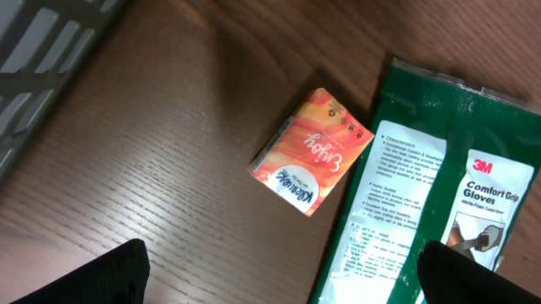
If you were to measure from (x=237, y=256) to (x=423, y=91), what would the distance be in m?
0.190

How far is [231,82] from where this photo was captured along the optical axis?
21.3 cm

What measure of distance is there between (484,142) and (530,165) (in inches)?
1.74

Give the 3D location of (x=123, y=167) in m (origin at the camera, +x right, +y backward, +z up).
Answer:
(-0.102, -0.211, -0.011)

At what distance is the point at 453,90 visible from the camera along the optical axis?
0.220 m

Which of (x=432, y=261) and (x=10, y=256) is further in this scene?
(x=10, y=256)

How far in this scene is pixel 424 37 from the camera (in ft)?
0.755

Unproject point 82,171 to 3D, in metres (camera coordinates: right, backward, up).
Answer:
(-0.128, -0.208, -0.013)

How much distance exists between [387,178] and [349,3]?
0.432ft

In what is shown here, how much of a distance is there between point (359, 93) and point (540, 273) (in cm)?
26.7

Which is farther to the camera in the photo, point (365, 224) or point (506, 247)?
point (506, 247)

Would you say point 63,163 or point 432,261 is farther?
point 63,163

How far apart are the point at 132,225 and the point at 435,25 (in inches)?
10.84

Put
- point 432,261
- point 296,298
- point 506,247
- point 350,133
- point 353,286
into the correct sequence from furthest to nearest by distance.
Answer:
point 506,247 → point 296,298 → point 353,286 → point 350,133 → point 432,261

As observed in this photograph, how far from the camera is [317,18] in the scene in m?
0.215

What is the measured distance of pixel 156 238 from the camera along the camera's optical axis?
0.224 meters

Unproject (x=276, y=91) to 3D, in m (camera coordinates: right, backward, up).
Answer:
(0.005, -0.219, 0.044)

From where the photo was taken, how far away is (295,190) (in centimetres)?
20.4

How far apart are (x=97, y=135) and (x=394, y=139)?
20.6 centimetres

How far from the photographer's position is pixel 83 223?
21.4cm

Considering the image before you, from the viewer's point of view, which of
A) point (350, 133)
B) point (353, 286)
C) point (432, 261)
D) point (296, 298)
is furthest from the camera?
point (296, 298)

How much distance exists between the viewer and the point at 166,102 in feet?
0.684

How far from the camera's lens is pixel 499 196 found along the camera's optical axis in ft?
0.721
